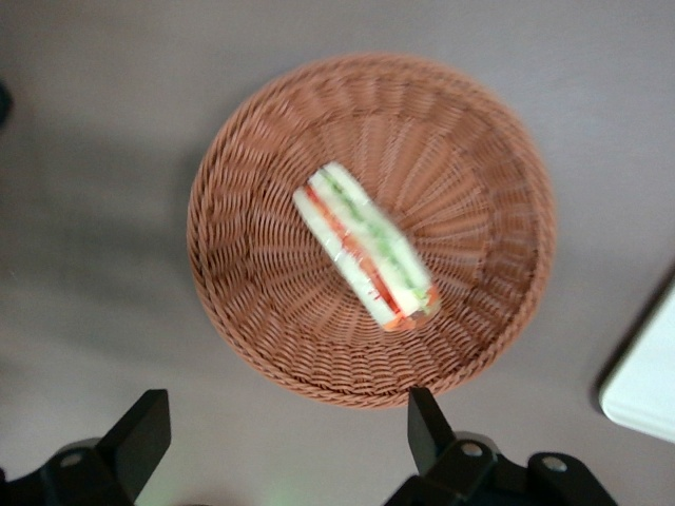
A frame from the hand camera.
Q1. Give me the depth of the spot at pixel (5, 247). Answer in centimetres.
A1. 39.3 centimetres

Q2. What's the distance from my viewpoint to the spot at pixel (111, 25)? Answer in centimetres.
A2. 32.8 centimetres

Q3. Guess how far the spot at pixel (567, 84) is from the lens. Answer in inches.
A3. 13.1 inches

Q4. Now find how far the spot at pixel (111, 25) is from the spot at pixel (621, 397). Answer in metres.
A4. 0.591 metres

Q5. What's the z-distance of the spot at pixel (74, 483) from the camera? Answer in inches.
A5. 3.6 inches

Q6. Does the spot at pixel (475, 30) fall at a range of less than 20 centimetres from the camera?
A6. No

